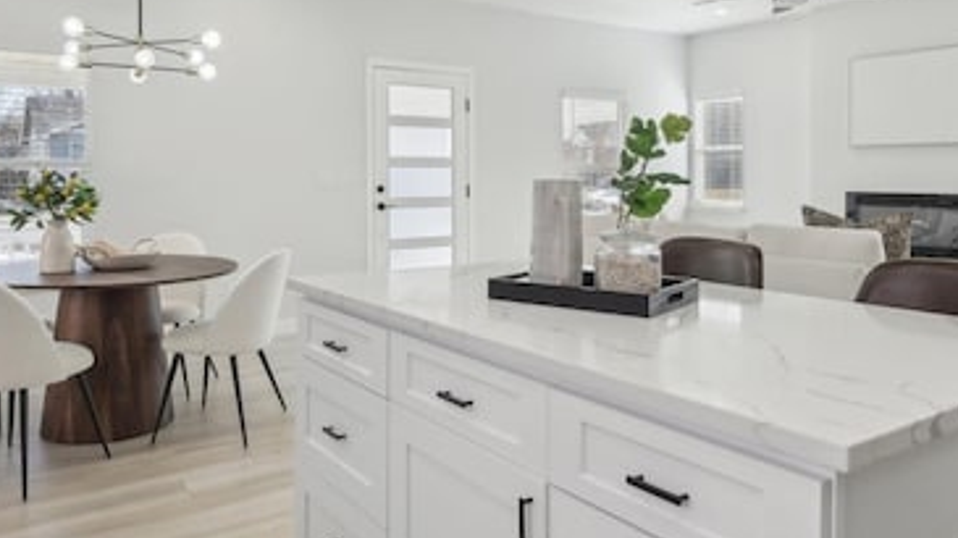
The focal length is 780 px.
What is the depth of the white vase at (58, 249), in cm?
352.3
